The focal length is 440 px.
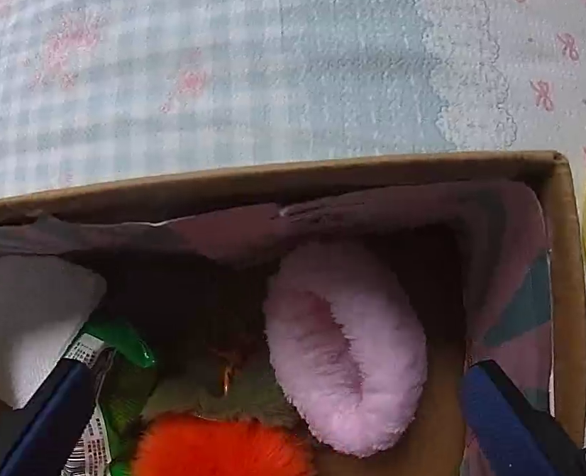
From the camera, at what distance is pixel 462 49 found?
0.608ft

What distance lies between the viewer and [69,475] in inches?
5.88

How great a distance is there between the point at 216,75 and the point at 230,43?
0.061 feet

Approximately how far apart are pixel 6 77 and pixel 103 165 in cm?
11.2

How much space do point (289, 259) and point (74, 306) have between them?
0.310 feet

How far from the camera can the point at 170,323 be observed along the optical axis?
0.191m

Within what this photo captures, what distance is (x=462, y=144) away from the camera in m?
0.185

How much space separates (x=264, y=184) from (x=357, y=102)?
0.113 meters

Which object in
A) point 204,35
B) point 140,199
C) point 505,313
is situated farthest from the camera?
point 204,35

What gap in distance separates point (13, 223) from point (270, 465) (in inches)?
4.77

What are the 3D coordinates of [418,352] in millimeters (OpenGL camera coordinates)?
(42, -38, -139)

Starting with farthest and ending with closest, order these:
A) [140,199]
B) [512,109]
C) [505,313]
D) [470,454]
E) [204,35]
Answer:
[204,35]
[512,109]
[470,454]
[505,313]
[140,199]

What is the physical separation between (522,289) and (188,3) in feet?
0.689

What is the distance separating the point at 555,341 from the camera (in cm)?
8.7

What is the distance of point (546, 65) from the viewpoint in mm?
178

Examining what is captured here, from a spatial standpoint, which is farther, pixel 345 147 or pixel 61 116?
pixel 61 116

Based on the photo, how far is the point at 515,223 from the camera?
4.25 inches

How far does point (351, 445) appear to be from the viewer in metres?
0.133

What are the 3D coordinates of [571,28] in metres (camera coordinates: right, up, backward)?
(0.148, 0.111, -0.176)

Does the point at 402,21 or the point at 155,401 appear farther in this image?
the point at 402,21

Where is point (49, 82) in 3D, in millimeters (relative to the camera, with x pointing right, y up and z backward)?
(-144, 93, -218)

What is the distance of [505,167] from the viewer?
0.294 feet
